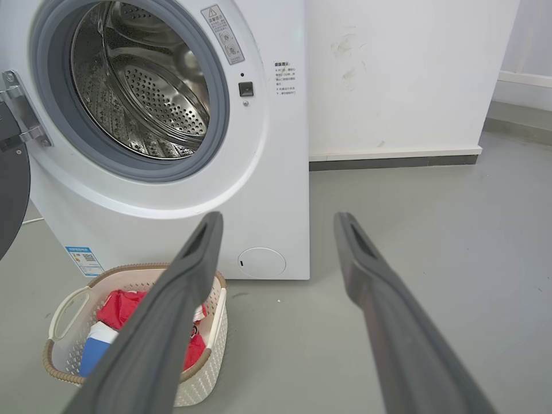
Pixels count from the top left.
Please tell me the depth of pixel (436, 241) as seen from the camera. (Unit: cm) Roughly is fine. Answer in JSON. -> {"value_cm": 81}
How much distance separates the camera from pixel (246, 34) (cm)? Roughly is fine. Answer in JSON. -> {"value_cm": 40}
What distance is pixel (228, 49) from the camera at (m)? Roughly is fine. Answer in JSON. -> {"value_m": 0.42}
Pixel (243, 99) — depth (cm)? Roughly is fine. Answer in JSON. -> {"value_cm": 46}
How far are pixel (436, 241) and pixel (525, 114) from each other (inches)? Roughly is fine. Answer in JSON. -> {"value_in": 41}
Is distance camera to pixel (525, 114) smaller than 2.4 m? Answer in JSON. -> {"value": true}
